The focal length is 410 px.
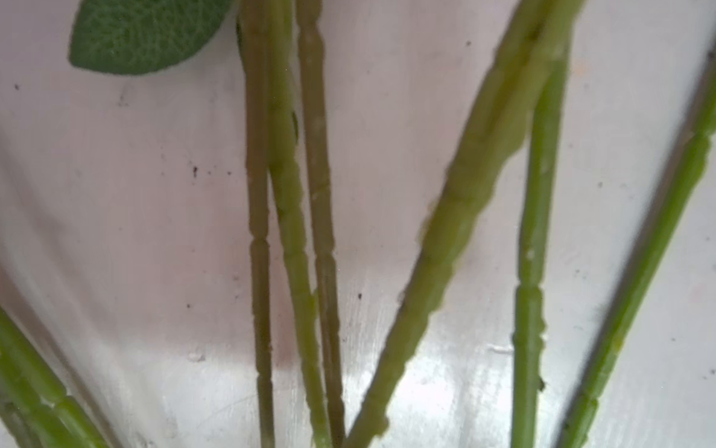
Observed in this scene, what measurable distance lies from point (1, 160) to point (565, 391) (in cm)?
16.0

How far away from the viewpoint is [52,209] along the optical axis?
0.095 metres

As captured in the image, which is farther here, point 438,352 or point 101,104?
point 438,352

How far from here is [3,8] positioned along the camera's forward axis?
0.085 m

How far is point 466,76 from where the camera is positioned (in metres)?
0.098

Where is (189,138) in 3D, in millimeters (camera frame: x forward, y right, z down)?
(95, -40, -19)

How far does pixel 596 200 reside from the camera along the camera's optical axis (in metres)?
0.108

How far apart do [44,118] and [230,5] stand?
5.1cm

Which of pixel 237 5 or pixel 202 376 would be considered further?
pixel 202 376

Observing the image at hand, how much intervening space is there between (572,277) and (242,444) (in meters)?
0.103

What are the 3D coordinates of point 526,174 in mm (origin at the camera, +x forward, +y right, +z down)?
(104, 41, -11)

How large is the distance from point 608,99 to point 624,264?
4.0 centimetres

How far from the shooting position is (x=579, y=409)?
0.394ft

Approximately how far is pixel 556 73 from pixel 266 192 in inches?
2.82

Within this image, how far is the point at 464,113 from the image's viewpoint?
100mm

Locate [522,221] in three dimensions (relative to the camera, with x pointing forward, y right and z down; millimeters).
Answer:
(107, 41, 0)

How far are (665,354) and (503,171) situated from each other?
7.1 centimetres

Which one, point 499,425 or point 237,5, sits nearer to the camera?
point 237,5

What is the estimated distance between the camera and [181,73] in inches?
3.60

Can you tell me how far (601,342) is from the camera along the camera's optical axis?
0.382 ft

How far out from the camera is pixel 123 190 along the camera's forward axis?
96 millimetres
